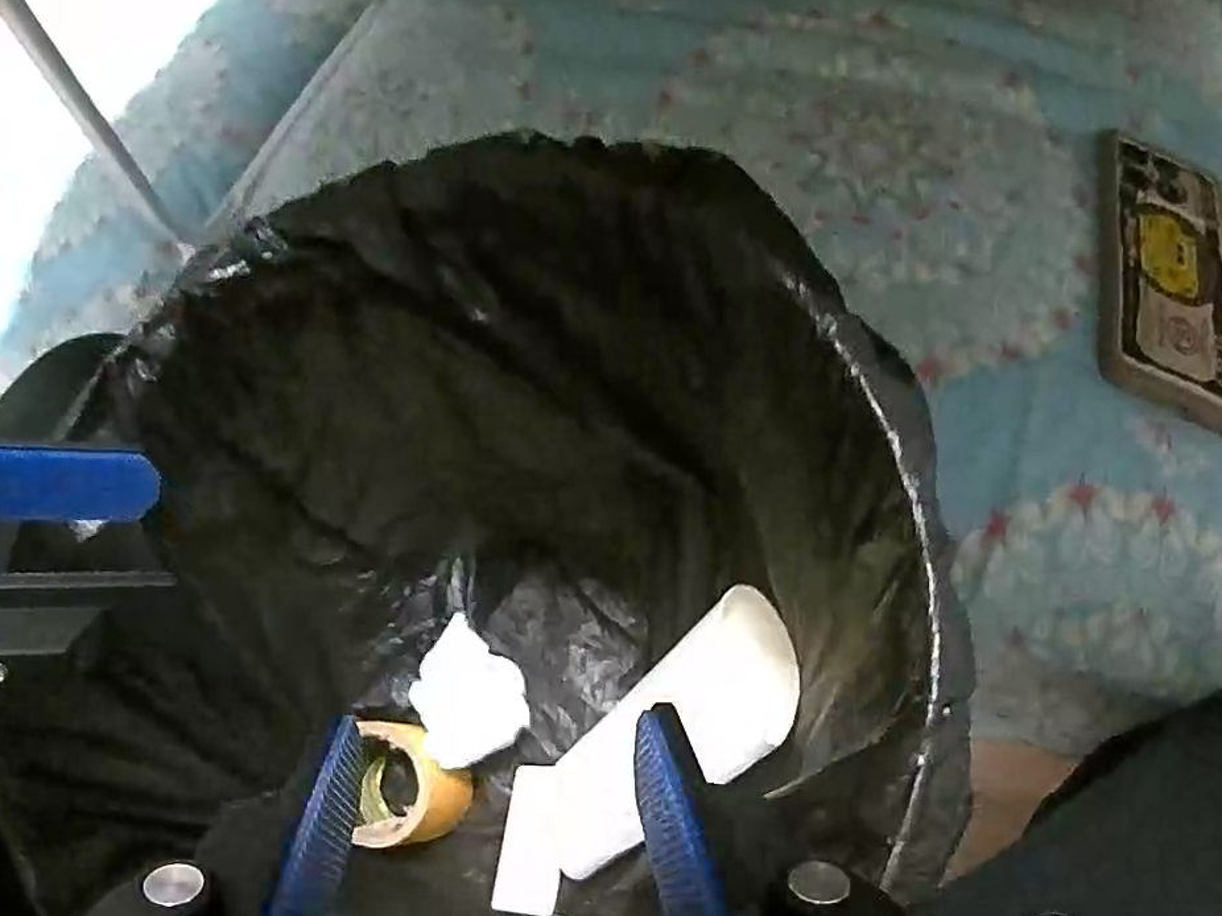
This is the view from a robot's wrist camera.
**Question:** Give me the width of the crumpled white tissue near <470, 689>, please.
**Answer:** 4.7 cm.

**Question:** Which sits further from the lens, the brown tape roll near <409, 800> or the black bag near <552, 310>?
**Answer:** The brown tape roll.

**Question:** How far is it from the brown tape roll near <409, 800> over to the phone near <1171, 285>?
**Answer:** 39.5 cm.

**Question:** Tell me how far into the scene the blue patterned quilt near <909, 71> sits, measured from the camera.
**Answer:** 33.2 cm.

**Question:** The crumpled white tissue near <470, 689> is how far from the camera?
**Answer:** 29.4 cm.

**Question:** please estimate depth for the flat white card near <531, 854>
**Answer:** 27.2 cm.

